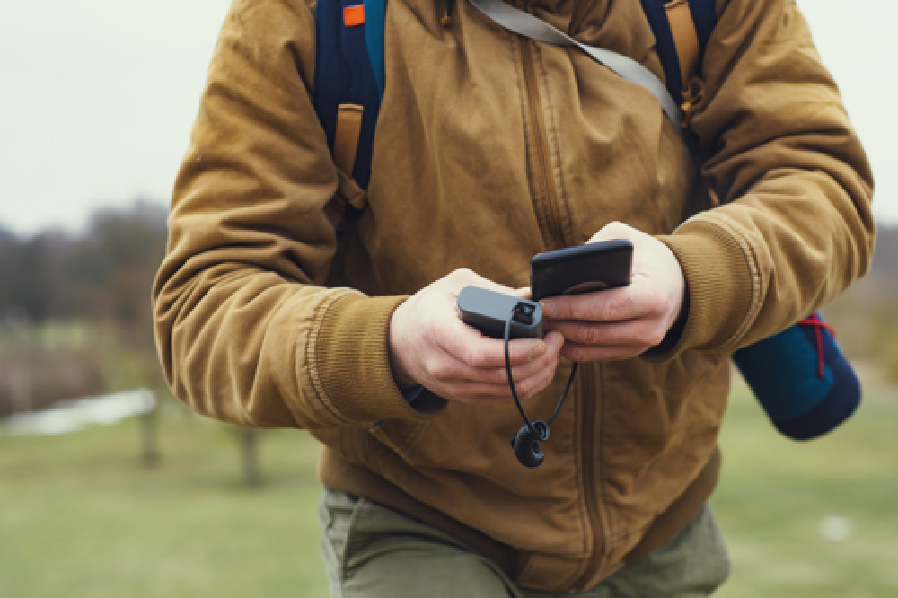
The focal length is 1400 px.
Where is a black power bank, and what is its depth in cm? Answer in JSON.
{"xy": [500, 313], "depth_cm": 110.5}
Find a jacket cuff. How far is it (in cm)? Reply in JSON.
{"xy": [363, 361], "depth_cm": 119.1}
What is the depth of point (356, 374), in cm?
119.3
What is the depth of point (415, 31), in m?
1.340
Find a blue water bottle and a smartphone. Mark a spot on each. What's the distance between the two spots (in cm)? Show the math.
Blue water bottle: at (801, 379), depth ≈ 153.5 cm
Smartphone: at (581, 268), depth ≈ 111.5 cm
Offset in the image plane ≈ 30.3 cm
Depth offset = 153.5 - 111.5 = 42.0 cm
Total distance = sqrt(offset in the image plane^2 + depth offset^2) = sqrt(30.3^2 + 42.0^2) = 51.8 cm
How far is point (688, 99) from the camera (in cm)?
142.4
